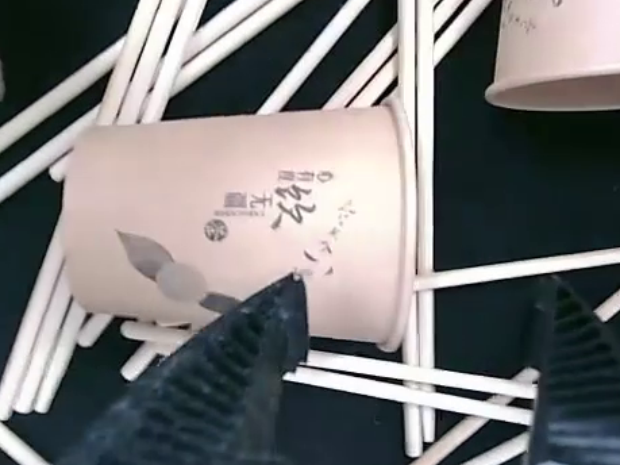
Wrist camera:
Input: So how far away from us is the spot at pixel (364, 10) in this picture in inches?
Output: The z-distance from the camera to the spot at pixel (364, 10) is 8 inches.
Input: which is deeper the spot at pixel (377, 146) or the spot at pixel (173, 334)
Output: Checking the spot at pixel (377, 146) against the spot at pixel (173, 334), the farther from the camera turns out to be the spot at pixel (173, 334).
Input: Depth of the spot at pixel (586, 80) from the viewer in inches?
Output: The camera is separated from the spot at pixel (586, 80) by 8 inches.
Input: Check whether the distance from the camera to the spot at pixel (130, 439) is below 2 inches. True or false?
Output: false
Input: Which is further into the scene, the spot at pixel (254, 173) or the spot at pixel (485, 223)?
Output: From the camera's viewpoint, the farther of the spot at pixel (254, 173) and the spot at pixel (485, 223) is the spot at pixel (485, 223).
Input: Give me the direct distance from the spot at pixel (173, 334) to the spot at pixel (254, 173). In inches, please.
Output: The spot at pixel (173, 334) and the spot at pixel (254, 173) are 4 inches apart.
